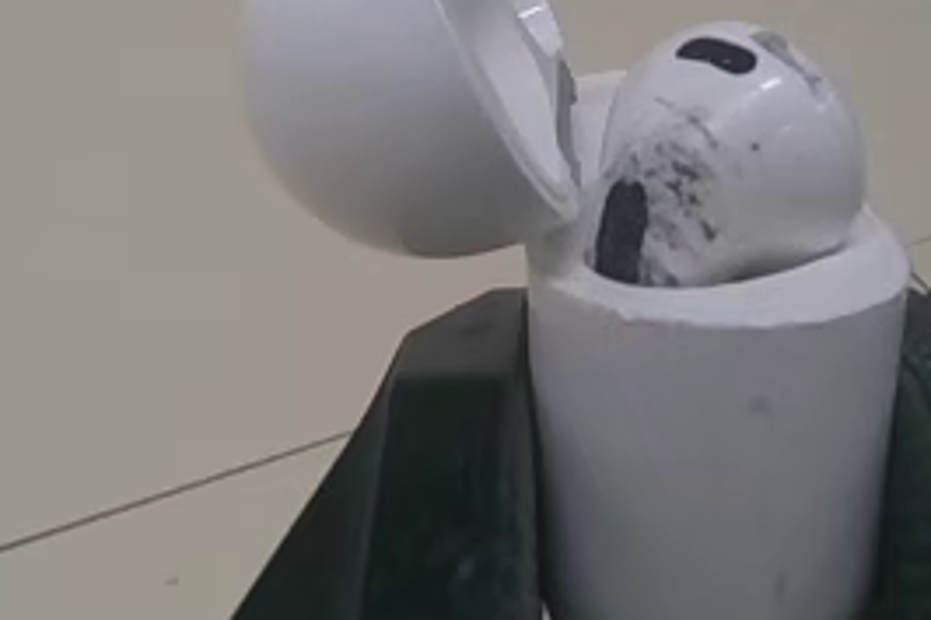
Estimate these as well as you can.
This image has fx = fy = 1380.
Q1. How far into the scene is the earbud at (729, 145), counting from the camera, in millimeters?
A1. The depth is 71 millimeters.

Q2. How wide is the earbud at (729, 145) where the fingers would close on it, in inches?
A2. Around 0.5 inches, I'd say.

